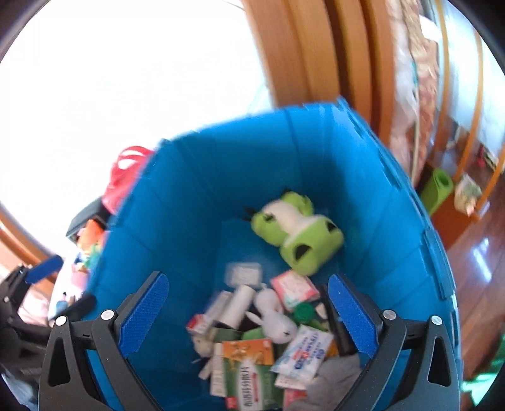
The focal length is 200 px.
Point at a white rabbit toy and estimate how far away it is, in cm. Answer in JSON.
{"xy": [275, 313], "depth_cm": 34.1}
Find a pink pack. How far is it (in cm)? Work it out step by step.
Position in the image: (294, 288)
Edge pixels: (278, 298), (310, 280)
Span in pixels = sqrt((310 - 278)^2 + (298 - 280)^2) = 37 px
Physical span: about 7.3 cm
Depth = focal length * physical span / span in pixels = 200 * 7.3 / 37 = 39.5 cm
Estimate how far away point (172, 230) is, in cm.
36.5
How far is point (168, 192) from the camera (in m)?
0.368
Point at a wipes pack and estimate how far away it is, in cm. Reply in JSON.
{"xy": [303, 354], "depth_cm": 26.2}
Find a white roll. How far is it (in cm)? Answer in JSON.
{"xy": [237, 303], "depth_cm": 37.7}
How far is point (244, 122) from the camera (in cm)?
36.2
